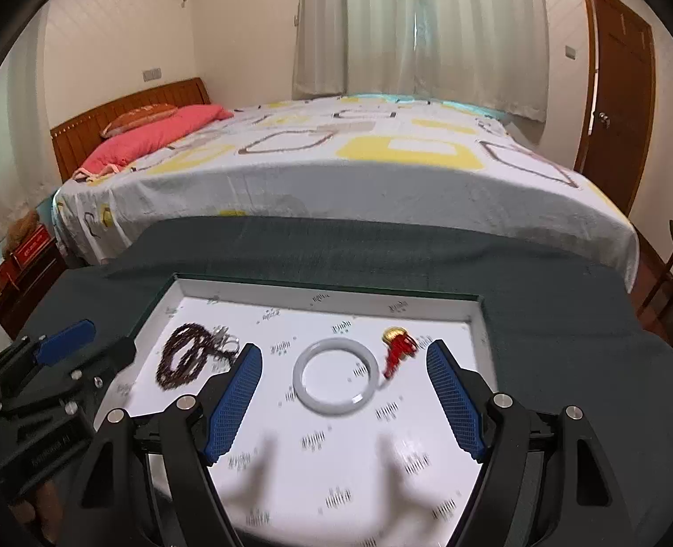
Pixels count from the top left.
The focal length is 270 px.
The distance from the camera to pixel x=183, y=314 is 0.273 m.
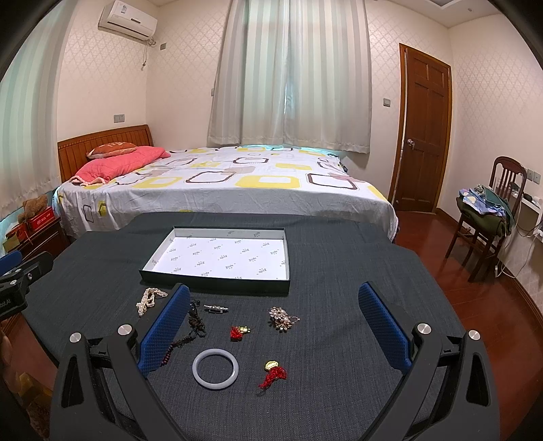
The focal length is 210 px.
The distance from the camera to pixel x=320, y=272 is 0.459 m.
